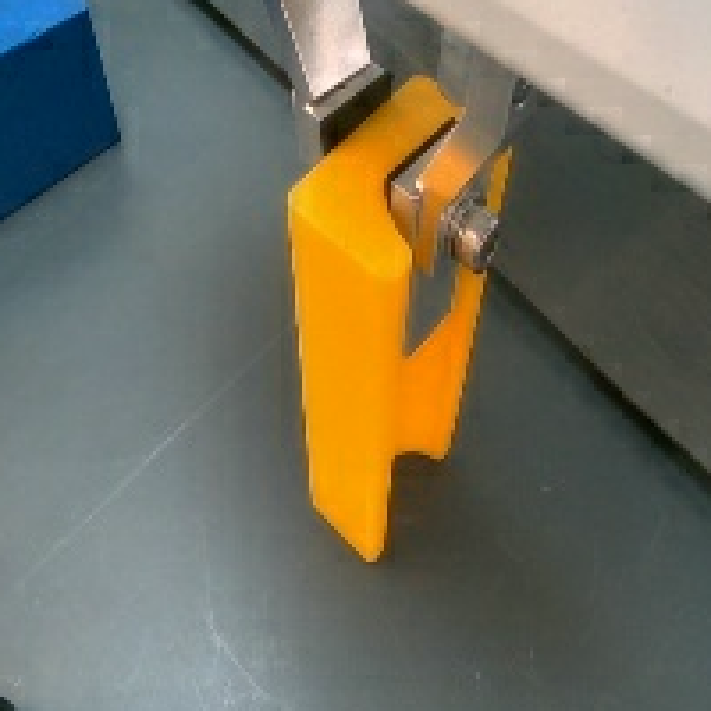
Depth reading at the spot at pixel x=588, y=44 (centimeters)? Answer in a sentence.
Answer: I'd say 6.9cm.
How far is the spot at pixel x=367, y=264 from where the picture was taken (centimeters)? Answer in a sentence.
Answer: Its depth is about 11.4cm.
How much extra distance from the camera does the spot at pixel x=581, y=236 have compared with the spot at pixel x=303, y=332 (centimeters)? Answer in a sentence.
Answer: It's 7.8cm farther away.
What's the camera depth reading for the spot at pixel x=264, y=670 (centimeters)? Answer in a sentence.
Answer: I'd estimate 16.6cm.
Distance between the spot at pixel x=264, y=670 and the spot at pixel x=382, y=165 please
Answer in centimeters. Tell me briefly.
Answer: roughly 11.7cm
